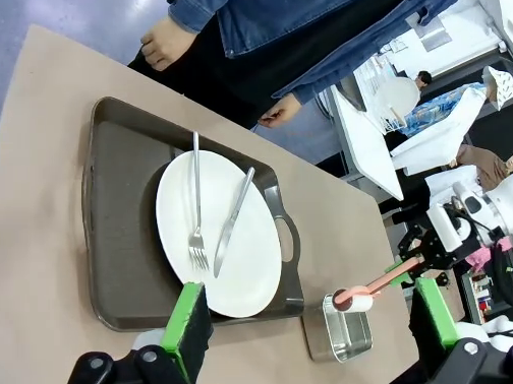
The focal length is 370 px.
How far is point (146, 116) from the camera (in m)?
0.46
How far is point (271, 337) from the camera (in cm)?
55.0
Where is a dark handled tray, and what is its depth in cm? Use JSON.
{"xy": [135, 285], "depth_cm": 38.4}
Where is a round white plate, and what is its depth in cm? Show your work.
Pixel: (243, 288)
Opposite edges: (179, 156), (257, 312)
Size in the image = sqrt((257 - 179)**2 + (312 - 156)**2) = 174 px
Actual size ~ 25.0 cm
Depth = focal length * actual size / size in the image = 370 * 25.0 / 174 = 53.2 cm
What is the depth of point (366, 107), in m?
1.81
